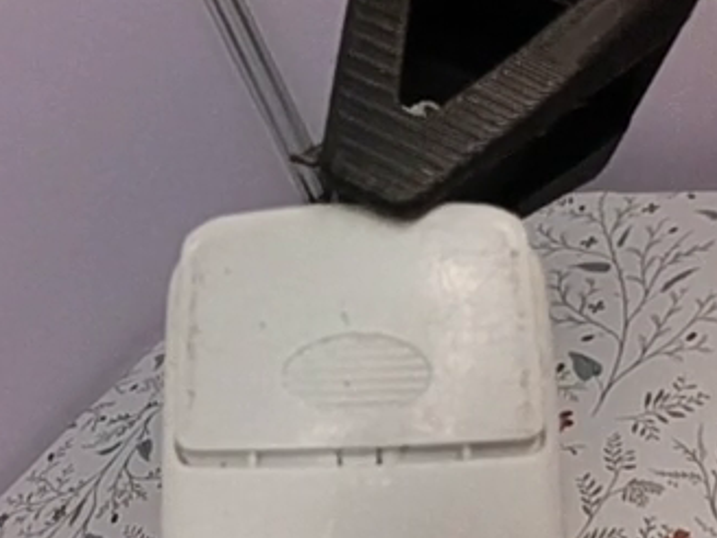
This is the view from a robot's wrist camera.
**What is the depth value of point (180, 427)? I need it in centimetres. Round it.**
9 centimetres

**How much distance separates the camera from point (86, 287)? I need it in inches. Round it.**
28 inches

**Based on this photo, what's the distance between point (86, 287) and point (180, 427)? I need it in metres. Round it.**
0.65 metres

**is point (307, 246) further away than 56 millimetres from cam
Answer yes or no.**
Yes

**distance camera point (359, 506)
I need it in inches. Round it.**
4 inches

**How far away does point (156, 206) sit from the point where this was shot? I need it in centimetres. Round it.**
76 centimetres

